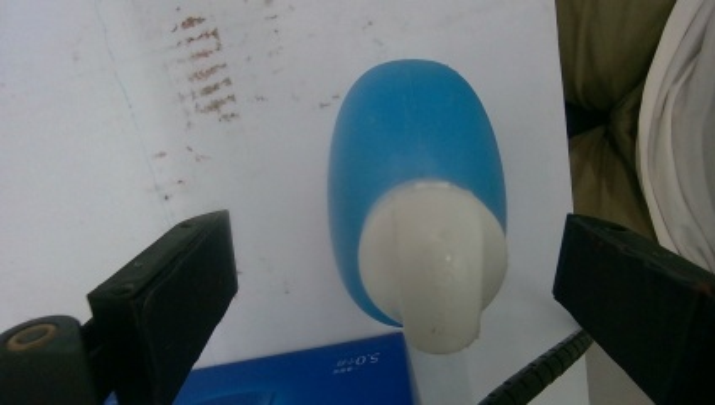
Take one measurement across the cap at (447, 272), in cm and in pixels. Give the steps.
Real span ≈ 3.0 cm
Endpoints: (363, 233), (494, 294)
Apparent span = √((494 - 363)² + (294 - 233)²) = 145 px
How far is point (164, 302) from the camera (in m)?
0.064
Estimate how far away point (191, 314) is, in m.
0.074
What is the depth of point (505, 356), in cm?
28.7
